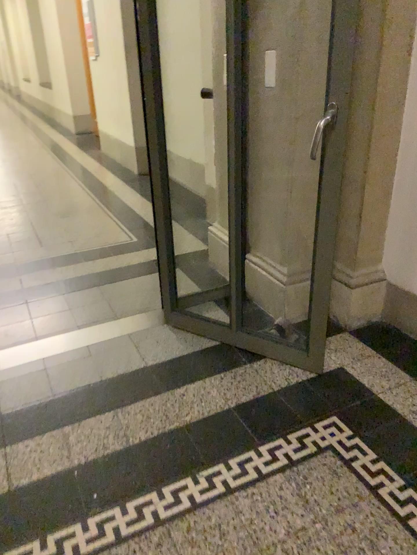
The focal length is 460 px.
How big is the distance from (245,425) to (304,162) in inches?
44.7

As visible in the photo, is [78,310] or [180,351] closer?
[180,351]

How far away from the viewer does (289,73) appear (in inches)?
75.1

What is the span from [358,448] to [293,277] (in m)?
0.91

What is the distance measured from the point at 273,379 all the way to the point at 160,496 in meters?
0.70

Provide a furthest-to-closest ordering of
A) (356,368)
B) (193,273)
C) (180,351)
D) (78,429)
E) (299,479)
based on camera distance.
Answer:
(193,273), (180,351), (356,368), (78,429), (299,479)

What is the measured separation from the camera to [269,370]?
1979 millimetres

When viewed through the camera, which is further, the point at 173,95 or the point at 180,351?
the point at 173,95

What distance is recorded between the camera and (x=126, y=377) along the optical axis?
1.96 metres

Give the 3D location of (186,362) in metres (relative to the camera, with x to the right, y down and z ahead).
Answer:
(-0.09, 0.41, 2.06)

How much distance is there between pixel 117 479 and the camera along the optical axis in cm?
150

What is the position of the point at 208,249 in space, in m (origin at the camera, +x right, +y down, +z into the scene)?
(0.01, -0.14, 2.96)

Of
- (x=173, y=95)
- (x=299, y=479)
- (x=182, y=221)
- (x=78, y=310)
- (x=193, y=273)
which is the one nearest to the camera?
(x=299, y=479)

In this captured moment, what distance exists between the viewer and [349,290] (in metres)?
2.22

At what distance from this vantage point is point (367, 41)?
72.9 inches

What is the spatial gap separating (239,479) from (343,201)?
4.17ft

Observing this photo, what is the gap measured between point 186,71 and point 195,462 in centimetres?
366

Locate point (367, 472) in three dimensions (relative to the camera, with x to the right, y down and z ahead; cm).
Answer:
(51, 65, 148)

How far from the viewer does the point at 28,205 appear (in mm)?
4332

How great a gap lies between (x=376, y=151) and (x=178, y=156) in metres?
2.91

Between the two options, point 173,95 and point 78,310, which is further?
point 173,95

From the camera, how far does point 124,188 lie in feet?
16.3

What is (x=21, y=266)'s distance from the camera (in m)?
3.07
